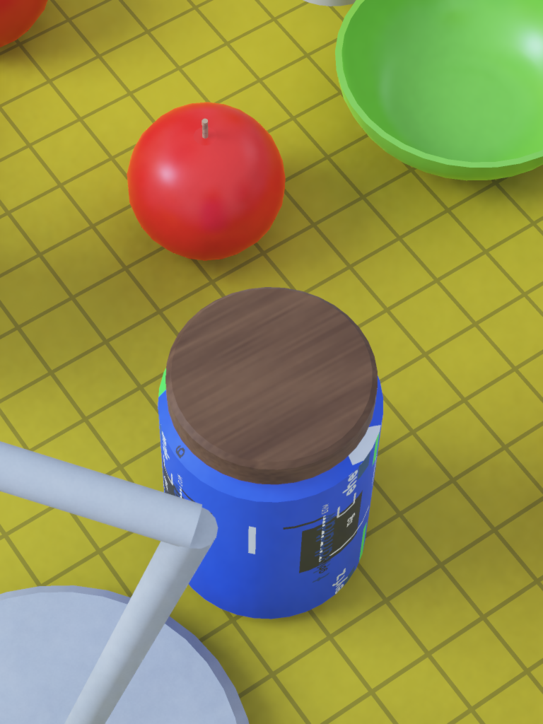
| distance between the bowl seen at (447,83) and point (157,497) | 44.8 cm |
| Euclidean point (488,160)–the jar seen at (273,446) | 27.0 cm |
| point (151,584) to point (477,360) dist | 32.5 cm |
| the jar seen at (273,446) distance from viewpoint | 61.4 cm |
